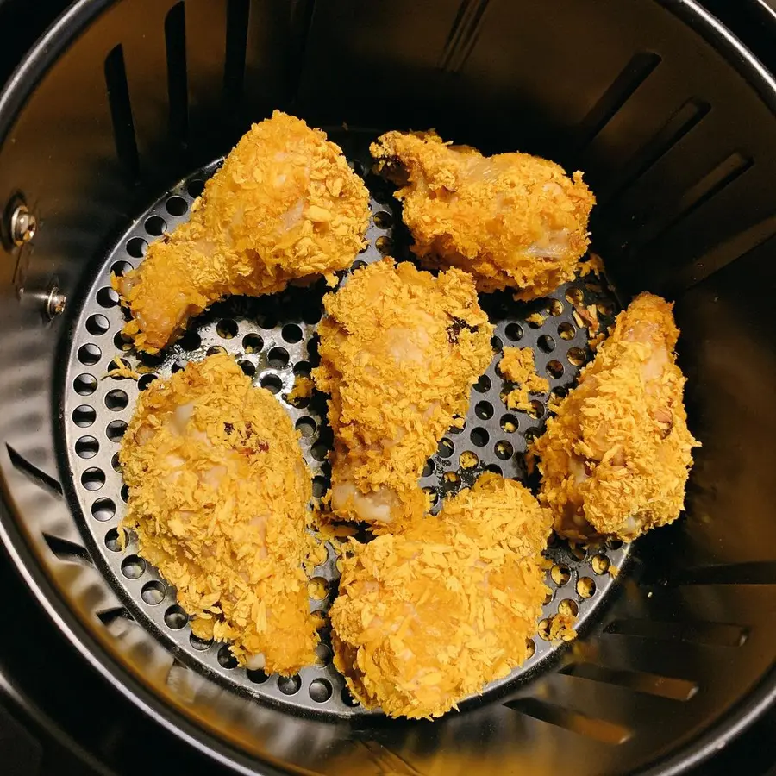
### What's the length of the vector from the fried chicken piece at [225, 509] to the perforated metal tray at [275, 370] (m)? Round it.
Close to 0.07 metres.

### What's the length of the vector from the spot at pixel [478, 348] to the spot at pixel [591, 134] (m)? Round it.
Close to 0.09 metres.

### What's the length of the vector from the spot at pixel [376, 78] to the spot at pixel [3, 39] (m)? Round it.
Close to 0.14 metres.

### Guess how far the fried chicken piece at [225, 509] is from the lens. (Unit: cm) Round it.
Estimated at 36 centimetres.

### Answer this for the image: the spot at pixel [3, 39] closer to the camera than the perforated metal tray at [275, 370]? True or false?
True.

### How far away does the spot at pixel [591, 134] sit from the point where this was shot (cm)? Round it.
It's roughly 42 centimetres from the lens.

